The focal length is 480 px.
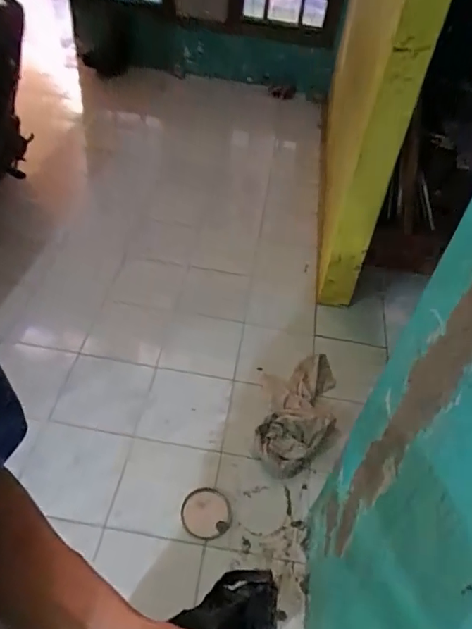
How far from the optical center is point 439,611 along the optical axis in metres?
0.597

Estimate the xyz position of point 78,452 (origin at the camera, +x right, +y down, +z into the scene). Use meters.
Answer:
(-0.510, 0.448, 1.570)

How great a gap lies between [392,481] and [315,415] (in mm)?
675

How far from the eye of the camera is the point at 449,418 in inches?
26.95

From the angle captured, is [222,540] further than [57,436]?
No

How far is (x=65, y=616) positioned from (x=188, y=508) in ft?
3.972

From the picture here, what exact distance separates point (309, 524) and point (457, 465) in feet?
3.010

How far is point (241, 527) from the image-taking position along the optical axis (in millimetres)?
1437

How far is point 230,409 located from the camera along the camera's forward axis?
1.677 metres

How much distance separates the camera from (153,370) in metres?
1.734

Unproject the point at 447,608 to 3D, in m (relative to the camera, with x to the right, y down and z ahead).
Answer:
(0.252, 0.350, 0.578)

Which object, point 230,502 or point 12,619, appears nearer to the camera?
point 12,619

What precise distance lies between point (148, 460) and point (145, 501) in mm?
130

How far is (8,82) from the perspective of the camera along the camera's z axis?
1793 mm

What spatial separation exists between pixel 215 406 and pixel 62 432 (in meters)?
0.513

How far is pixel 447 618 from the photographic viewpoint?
0.573 meters

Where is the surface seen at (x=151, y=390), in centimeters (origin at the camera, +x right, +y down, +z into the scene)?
(-29.6, 26.8, 170.2)

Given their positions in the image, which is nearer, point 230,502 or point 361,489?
point 361,489

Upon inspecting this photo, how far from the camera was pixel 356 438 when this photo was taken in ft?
3.715

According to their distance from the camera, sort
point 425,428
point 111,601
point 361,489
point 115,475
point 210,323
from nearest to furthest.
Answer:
point 111,601 → point 425,428 → point 361,489 → point 115,475 → point 210,323

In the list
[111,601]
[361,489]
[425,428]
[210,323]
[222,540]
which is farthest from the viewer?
[210,323]

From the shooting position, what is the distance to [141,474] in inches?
60.47

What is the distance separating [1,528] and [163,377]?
4.516ft
